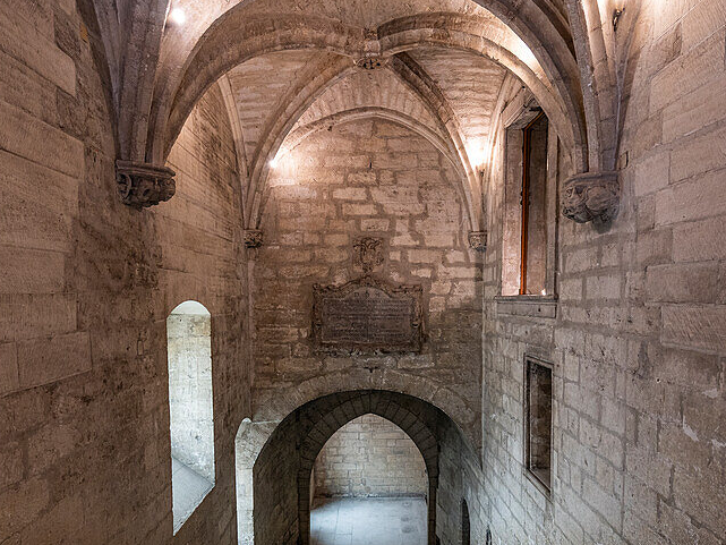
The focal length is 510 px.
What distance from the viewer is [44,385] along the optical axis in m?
2.38

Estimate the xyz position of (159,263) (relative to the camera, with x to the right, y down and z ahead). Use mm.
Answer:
(-1461, -47, 3810)

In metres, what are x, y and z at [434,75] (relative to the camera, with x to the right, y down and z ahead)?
(0.81, -2.16, 5.91)

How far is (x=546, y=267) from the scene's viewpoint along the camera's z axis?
491cm

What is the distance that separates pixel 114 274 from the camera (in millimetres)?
3102

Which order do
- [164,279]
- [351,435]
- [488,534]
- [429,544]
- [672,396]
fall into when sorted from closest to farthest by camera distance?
[672,396] → [164,279] → [488,534] → [429,544] → [351,435]

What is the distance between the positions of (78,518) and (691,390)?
9.99 feet

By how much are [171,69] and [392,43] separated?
228 cm

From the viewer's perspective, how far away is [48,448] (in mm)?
2379

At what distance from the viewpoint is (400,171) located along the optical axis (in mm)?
6885

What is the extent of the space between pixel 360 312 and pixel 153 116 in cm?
395

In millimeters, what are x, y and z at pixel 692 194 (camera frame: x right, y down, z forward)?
(1490, -346, 2286)

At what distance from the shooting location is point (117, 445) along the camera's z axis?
3.05m

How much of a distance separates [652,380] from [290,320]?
494cm

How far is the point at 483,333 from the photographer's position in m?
6.59

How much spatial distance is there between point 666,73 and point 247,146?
15.6 ft

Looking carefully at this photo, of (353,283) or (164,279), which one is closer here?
(164,279)

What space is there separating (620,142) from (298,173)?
4.54 m

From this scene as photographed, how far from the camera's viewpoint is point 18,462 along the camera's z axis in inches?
85.1

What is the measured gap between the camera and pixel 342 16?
4.87m

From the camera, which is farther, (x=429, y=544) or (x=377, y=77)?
(x=429, y=544)

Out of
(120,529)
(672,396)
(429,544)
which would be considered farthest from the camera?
(429,544)

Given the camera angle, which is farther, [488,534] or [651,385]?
[488,534]
